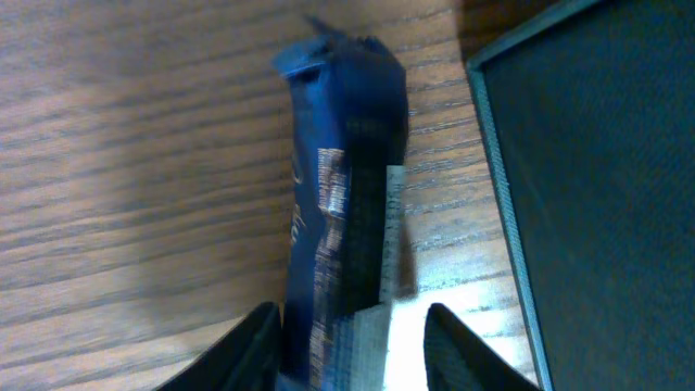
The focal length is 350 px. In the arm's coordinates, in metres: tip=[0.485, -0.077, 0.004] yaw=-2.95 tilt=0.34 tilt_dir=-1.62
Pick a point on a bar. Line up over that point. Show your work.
Bar: pixel (342, 196)
Going straight down, the gripper lands at: (346, 321)
Error right in the picture ≈ -0.003 m
Error up in the picture ≈ 0.037 m
Picture right, in the arm's axes = (cos(yaw), sin(yaw)) = (cos(-2.95), sin(-2.95)) = (-0.982, -0.190)
Picture up, in the arm's axes = (-sin(yaw), cos(yaw)) = (0.190, -0.982)
Move = error right · picture right + error up · picture up = -0.003 · (-0.982, -0.190) + 0.037 · (0.190, -0.982) = (0.010, -0.036) m
Target = tip + move = (0.485, -0.077) + (0.010, -0.036) = (0.495, -0.113) m
Length of the move = √(0.010² + (-0.036)²) = 0.037 m
Lined up before moving (within 0.02 m)? 0.037 ≥ 0.02, so no
